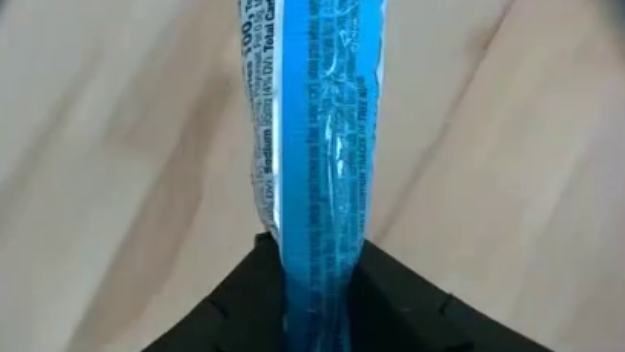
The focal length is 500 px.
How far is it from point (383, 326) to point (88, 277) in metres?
0.143

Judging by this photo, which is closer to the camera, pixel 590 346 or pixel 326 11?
pixel 326 11

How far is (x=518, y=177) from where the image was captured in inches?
7.20

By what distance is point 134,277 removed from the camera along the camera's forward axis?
183 mm

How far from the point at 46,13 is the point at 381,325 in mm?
192

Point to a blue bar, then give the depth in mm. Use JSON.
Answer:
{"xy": [315, 132], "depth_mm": 81}

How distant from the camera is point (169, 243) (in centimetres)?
18.4

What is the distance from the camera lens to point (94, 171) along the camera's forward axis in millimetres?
189

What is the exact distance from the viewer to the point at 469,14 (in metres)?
0.191

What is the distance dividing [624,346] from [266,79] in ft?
0.532

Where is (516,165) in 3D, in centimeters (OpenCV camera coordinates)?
(7.2, -0.4, 18.4)

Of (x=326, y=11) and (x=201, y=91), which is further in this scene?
(x=201, y=91)

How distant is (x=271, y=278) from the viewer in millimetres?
81

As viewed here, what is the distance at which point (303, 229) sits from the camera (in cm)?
8.3

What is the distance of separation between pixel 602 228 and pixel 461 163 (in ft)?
0.170

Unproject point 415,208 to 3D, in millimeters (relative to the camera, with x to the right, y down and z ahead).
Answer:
(36, 11, 183)

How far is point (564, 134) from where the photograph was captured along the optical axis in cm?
18.4
